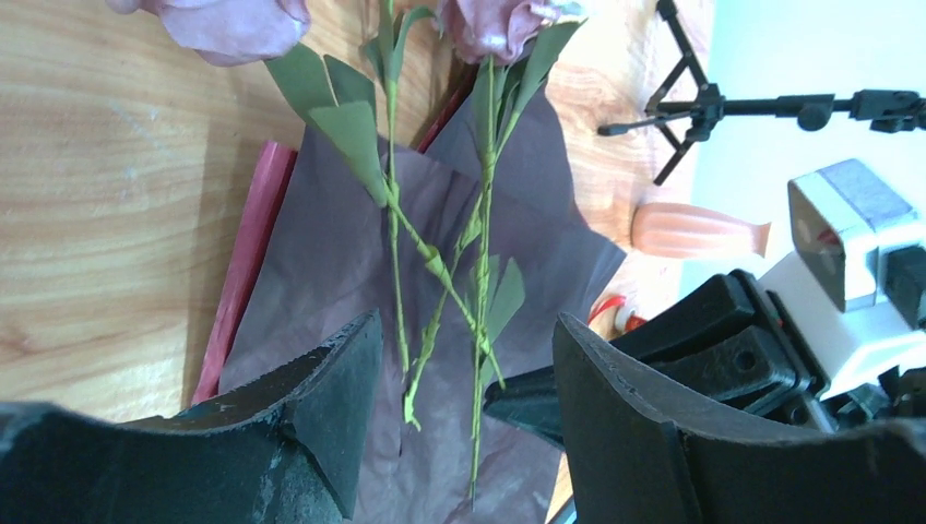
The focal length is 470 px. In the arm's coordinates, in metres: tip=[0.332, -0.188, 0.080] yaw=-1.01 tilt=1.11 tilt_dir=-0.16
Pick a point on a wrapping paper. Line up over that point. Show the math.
Wrapping paper: pixel (325, 272)
Going straight down, the gripper lands at: (336, 293)
Offset right in the picture ≈ -0.006 m
Offset up in the picture ≈ 0.010 m
Picture right, in the arm's axes = (cos(yaw), sin(yaw)) = (cos(-1.01), sin(-1.01)) = (0.532, -0.847)
Picture up, in the arm's axes = (-sin(yaw), cos(yaw)) = (0.847, 0.532)
Move = offset right × picture right + offset up × picture up = -0.006 × (0.532, -0.847) + 0.010 × (0.847, 0.532) = (0.005, 0.010) m
New position = tip + move = (0.332, -0.188) + (0.005, 0.010) = (0.337, -0.178) m
Length of the move = √(0.005² + 0.010²) = 0.011 m
Lined up already (within 0.02 m)? 0.011 < 0.02, so yes
